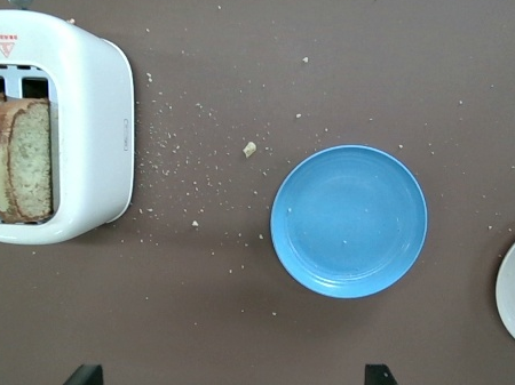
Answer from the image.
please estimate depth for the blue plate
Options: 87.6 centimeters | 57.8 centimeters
57.8 centimeters
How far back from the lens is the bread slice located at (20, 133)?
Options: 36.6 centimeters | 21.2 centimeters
36.6 centimeters
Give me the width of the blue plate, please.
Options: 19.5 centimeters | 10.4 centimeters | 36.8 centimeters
19.5 centimeters
